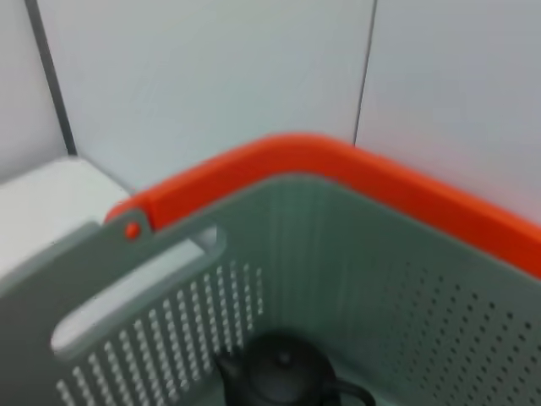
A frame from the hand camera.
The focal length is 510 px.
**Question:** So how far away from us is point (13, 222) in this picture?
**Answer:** Its depth is about 54.5 cm.

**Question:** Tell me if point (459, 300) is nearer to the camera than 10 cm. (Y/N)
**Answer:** N

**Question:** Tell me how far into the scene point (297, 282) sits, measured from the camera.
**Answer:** 37.5 cm.

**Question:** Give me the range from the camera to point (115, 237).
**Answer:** 26.3 cm.

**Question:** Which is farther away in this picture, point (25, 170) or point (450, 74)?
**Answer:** Point (25, 170) sits farther back.

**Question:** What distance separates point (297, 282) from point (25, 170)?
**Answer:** About 41.3 cm apart.

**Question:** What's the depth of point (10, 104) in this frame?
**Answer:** About 57.7 cm.

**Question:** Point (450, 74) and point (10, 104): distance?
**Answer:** Approximately 49.8 cm.

